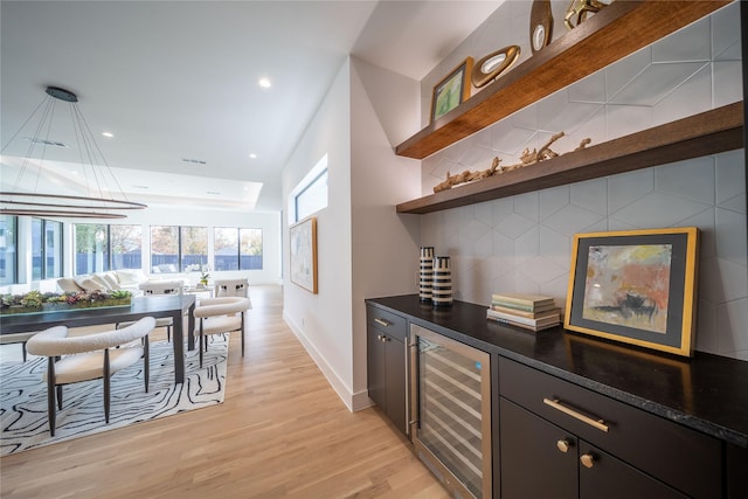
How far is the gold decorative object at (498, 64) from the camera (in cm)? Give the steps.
Endpoints: (470, 79), (520, 48)
Actual span ~ 34.8 cm
Span in pixels = sqrt((520 - 470)**2 + (79 - 48)**2) = 59 px
Focal length ~ 270 px
Depth = focal length * actual span / span in pixels = 270 * 34.8 / 59 = 159.3 cm
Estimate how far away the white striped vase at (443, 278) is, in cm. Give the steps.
Endpoints: (442, 256), (442, 306)
Actual span ~ 34.6 cm
Span in pixels = 306 - 256 = 50 px
Depth = focal length * actual span / span in pixels = 270 * 34.6 / 50 = 186.8 cm
